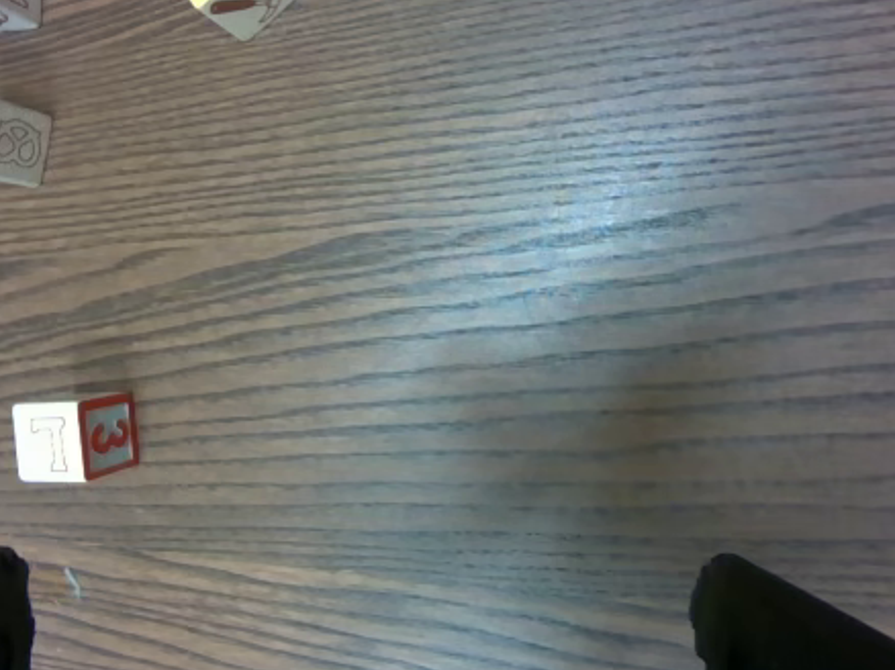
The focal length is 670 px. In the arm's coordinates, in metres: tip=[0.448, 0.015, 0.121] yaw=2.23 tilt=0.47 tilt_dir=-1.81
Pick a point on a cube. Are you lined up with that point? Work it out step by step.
Cube: at (78, 436)
Where the gripper would land: (497, 425)
Offset right in the image ≈ -0.144 m
Offset up in the image ≈ -0.008 m
Image right, in the arm's axes = (cos(yaw), sin(yaw)) = (cos(2.23), sin(2.23)) = (-0.612, 0.790)
Image up, in the arm's axes = (-sin(yaw), cos(yaw)) = (-0.790, -0.612)
Move = offset right * image right + offset up * image up = -0.144 * (-0.612, 0.790) + (-0.008) * (-0.790, -0.612) = (0.094, -0.109) m
Goal = tip + move = (0.448, 0.015) + (0.094, -0.109) = (0.542, -0.094) m
Length of the move = sqrt(0.094^2 + (-0.109)^2) = 0.144 m
Lined up (within 0.02 m)? 0.144 >= 0.02, so no
